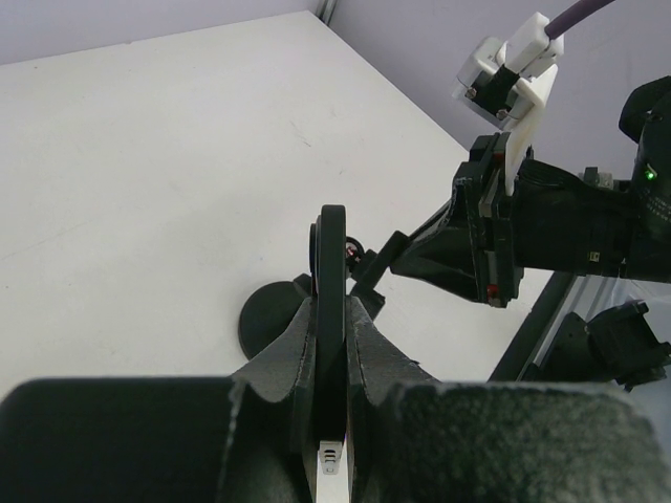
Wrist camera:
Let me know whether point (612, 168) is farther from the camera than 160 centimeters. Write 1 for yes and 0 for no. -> 0
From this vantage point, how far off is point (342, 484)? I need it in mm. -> 394 millimeters.
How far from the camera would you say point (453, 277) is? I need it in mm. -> 298 millimeters.
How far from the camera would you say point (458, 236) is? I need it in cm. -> 27.1 centimeters.
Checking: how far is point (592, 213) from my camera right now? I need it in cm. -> 22.4 centimeters.
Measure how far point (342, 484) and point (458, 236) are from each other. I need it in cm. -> 27.4 centimeters.
